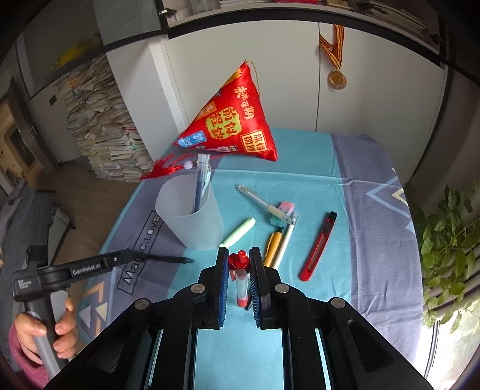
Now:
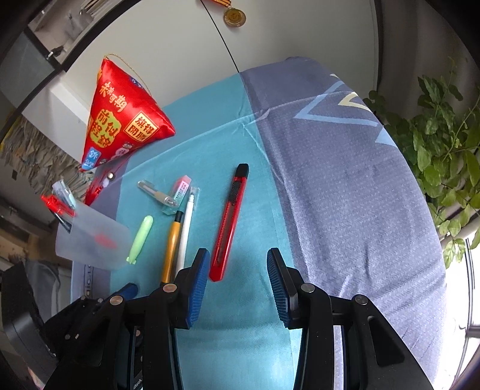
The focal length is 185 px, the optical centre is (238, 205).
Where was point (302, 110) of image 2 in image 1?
[371, 190]
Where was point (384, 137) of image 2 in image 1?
[410, 226]
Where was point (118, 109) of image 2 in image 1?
[246, 116]
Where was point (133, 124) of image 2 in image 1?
[251, 135]
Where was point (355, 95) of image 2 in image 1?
[402, 191]
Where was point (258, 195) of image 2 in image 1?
[338, 236]
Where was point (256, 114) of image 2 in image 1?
[343, 179]
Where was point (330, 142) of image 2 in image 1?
[382, 219]
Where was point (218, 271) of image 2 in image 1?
[307, 275]
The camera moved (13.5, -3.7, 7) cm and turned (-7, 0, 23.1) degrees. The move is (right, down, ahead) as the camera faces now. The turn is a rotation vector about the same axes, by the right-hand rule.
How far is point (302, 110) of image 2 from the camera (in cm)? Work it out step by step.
Match in image 1: (371, 190)
Lens distortion: too large to triangulate
Depth: about 20.6 cm
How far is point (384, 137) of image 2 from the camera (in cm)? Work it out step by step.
Match in image 1: (410, 226)
Lens distortion: too large to triangulate
Depth: about 15.1 cm
